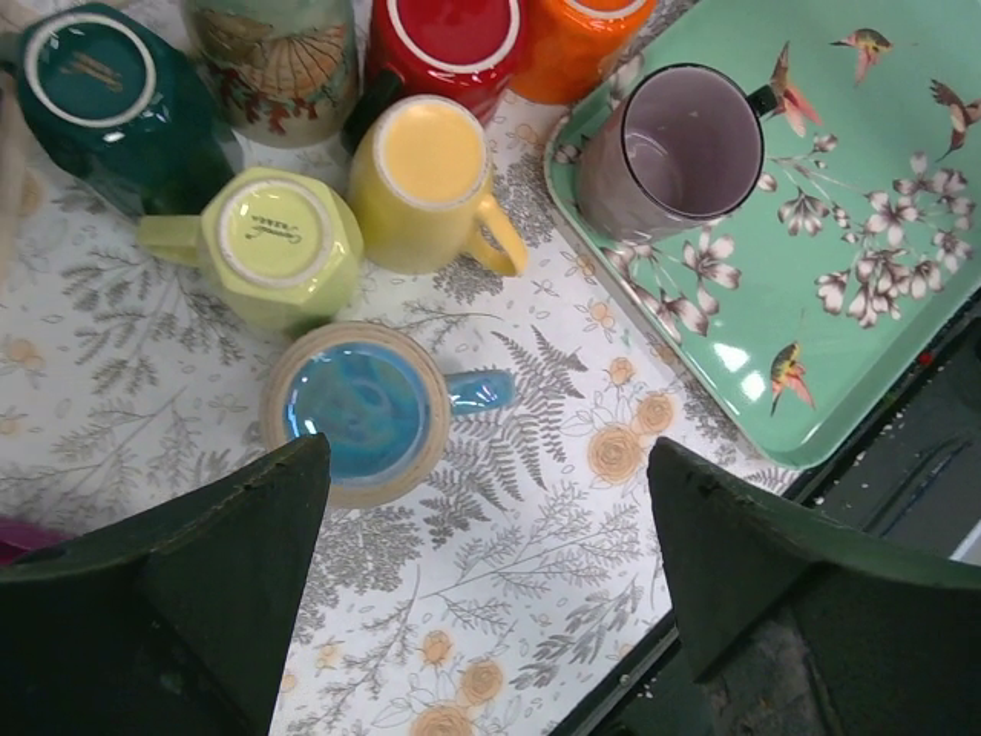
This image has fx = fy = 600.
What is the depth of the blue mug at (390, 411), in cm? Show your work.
Physical size ≈ 7.8 cm
Opposite edges: (319, 330), (435, 463)
Size in pixels = sqrt((435 - 319)^2 + (463 - 330)^2) = 176 px
Depth = focal length * physical size / size in pixels = 600 * 7.8 / 176 = 26.6 cm
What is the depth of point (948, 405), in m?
0.48
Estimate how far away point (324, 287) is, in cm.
26.9
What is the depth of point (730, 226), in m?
0.43
